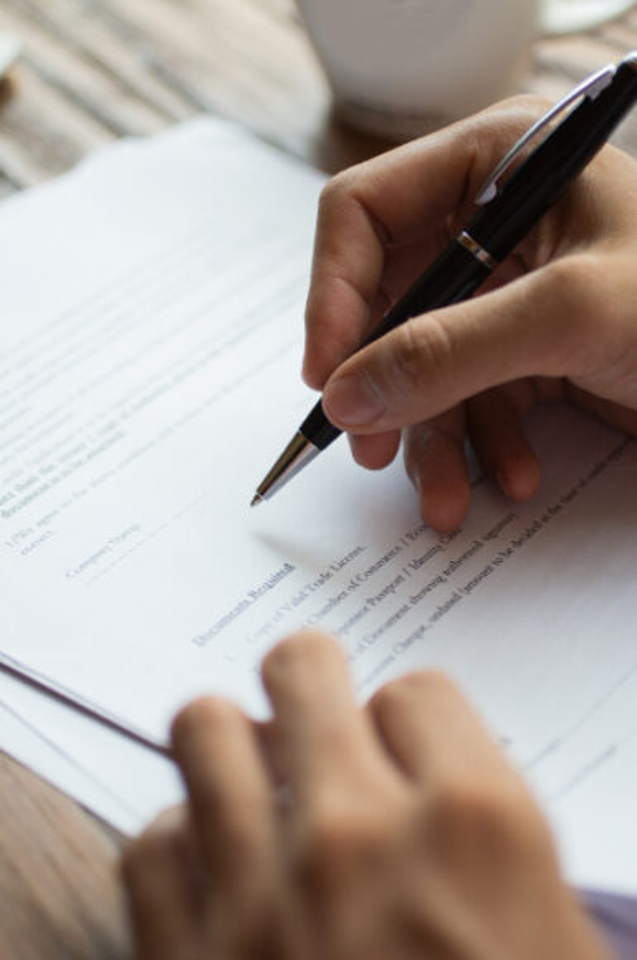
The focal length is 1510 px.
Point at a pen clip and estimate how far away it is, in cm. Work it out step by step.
Pixel: (543, 123)
Edges: (475, 199), (611, 63)
Apparent size = sqrt((611 - 475)^2 + (199 - 63)^2) = 192 px
True size ≈ 3.9 cm
Depth = focal length * true size / apparent size = 1510 * 3.9 / 192 = 30.7 cm
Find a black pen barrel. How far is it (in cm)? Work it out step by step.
Pixel: (412, 303)
Edges: (305, 436), (470, 252)
Apparent size = sqrt((470 - 305)^2 + (436 - 252)^2) = 247 px
True size ≈ 5.2 cm
Depth = focal length * true size / apparent size = 1510 * 5.2 / 247 = 31.8 cm
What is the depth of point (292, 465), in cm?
32.8
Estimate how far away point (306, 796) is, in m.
0.246
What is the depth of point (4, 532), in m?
0.328
